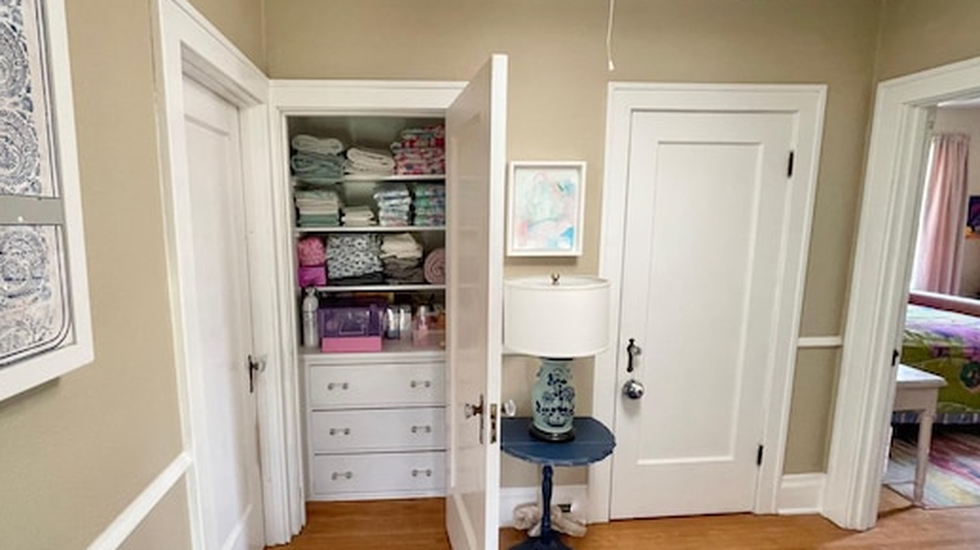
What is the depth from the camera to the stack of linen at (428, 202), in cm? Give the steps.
Edges: (428, 182), (428, 227)
Actual size across the view ~ 22.2 cm
Apparent size = 227 - 182 = 45 px
Focal length ~ 490 px
Distance from the camera = focal length * actual size / apparent size = 490 * 22.2 / 45 = 241.7 cm
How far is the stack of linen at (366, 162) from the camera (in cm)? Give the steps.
Edges: (344, 162), (395, 163)
Actual size across the view ~ 24.5 cm
Apparent size = sqrt((395 - 344)**2 + (163 - 162)**2) = 51 px
Distance from the camera = focal length * actual size / apparent size = 490 * 24.5 / 51 = 235.4 cm
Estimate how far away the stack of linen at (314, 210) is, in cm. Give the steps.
Edges: (294, 205), (341, 205)
Actual size across the view ~ 22.7 cm
Apparent size = 341 - 294 = 47 px
Distance from the camera = focal length * actual size / apparent size = 490 * 22.7 / 47 = 236.7 cm
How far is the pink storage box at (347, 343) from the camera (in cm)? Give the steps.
Edges: (320, 344), (382, 344)
Actual size across the view ~ 30.0 cm
Apparent size = 382 - 320 = 62 px
Distance from the camera = focal length * actual size / apparent size = 490 * 30.0 / 62 = 237.1 cm
